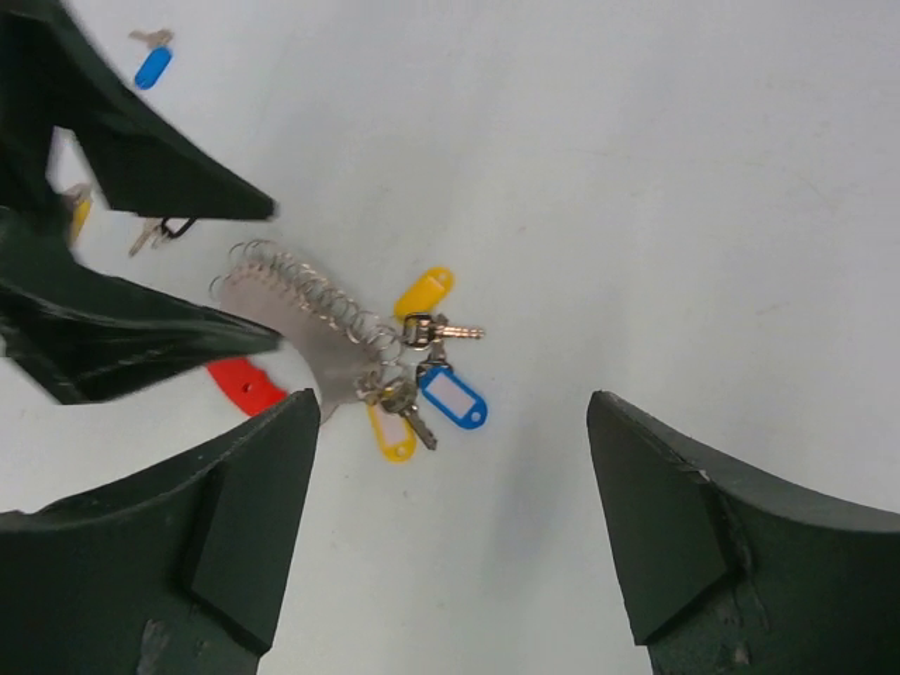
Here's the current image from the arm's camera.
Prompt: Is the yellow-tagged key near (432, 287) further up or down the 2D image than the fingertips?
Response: The yellow-tagged key near (432, 287) is further up in the 2D image.

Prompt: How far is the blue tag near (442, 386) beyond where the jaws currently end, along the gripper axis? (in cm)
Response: The fingertips would draw level with the blue tag near (442, 386) after a forward move of 11.4 cm.

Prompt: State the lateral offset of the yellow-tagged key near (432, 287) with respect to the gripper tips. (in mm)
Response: The lateral shift required before the jaws line up with the yellow-tagged key near (432, 287) is 15 mm left.

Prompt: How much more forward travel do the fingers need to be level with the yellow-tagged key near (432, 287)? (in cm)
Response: Counting only the direction the gripper points, the yellow-tagged key near (432, 287) is ahead of the jaw tips by 18.0 cm.

